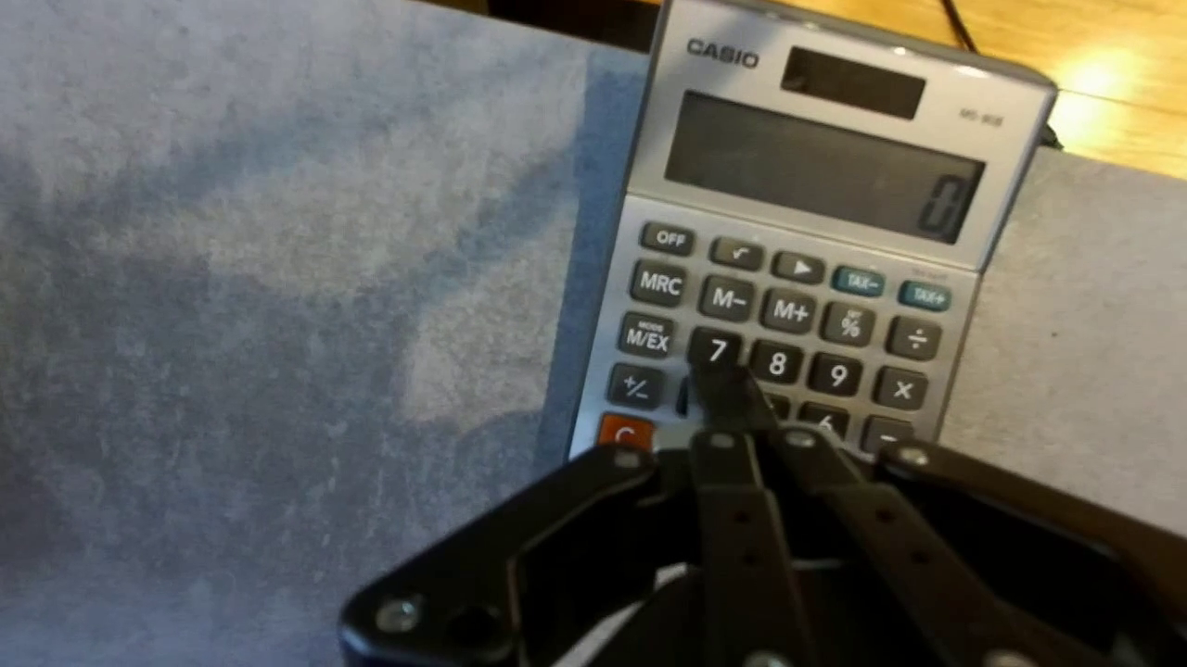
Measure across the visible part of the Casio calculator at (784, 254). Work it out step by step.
True size: about 10.1 cm
Opposite edges: (620, 220), (976, 295)
Size in pixels = sqrt((976 - 620)^2 + (295 - 220)^2) = 364 px
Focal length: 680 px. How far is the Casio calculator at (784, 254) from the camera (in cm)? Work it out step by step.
Depth = focal length * true size / size in pixels = 680 * 10.1 / 364 = 18.9 cm
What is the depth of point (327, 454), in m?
0.19
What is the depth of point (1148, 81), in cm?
105.8
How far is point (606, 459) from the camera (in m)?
0.12
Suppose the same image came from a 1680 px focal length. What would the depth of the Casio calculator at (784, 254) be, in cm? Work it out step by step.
Depth = focal length * true size / size in pixels = 1680 * 10.1 / 364 = 46.6 cm
